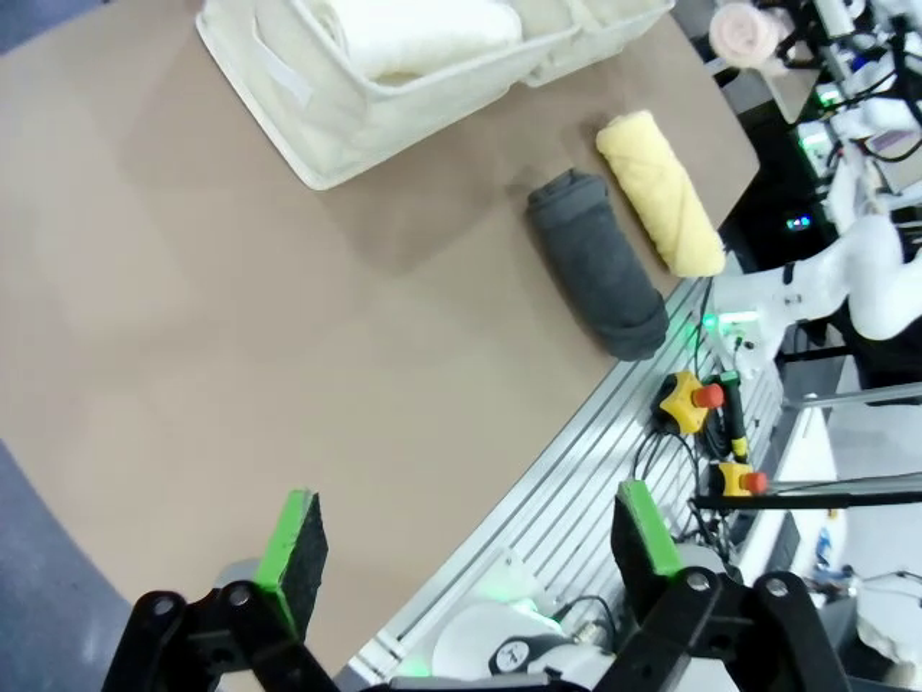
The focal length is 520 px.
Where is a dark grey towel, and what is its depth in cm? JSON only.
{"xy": [591, 253], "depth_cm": 48.8}
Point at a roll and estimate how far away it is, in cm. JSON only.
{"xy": [395, 36], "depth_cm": 39.8}
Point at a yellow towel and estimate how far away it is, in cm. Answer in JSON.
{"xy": [651, 176], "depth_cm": 57.6}
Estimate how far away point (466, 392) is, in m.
0.461
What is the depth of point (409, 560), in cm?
41.1
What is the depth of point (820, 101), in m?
1.925
